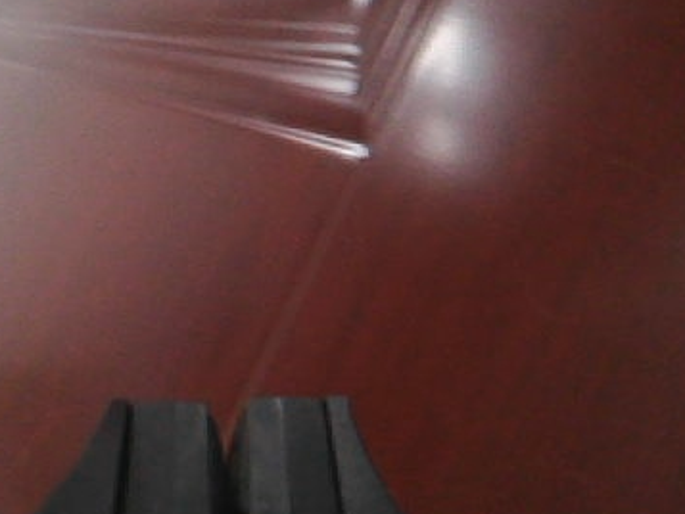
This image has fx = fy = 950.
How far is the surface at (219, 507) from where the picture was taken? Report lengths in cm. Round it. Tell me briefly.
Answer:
9 centimeters, roughly.
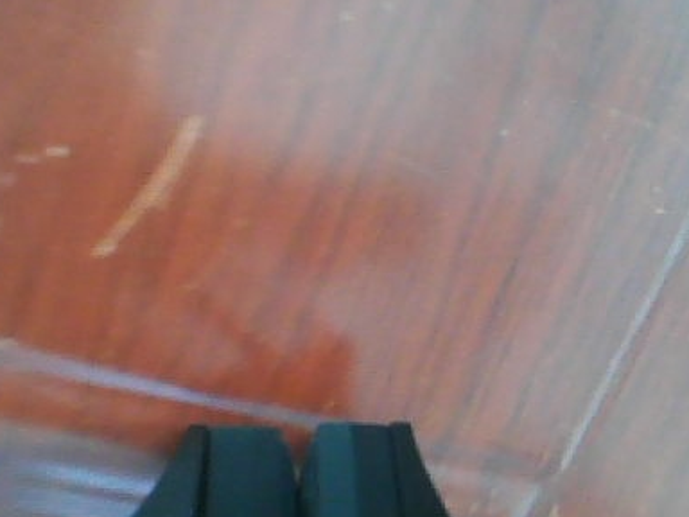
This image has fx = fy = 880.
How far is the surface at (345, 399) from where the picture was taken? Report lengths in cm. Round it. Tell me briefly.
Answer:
12 centimeters, roughly.
